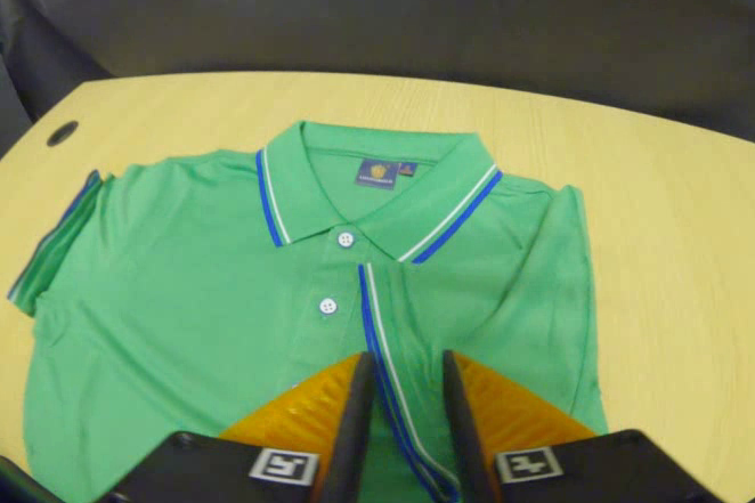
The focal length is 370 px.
Camera-to-shirt range?
[A] 8 inches
[B] 4 inches
-> A
Is the small square black-and-white marker at (525, 465) or the collar the nearer one?
[A] the small square black-and-white marker
[B] the collar
-> A
I need the width of the collar.
[A] 6 inches
[B] 12 inches
-> A
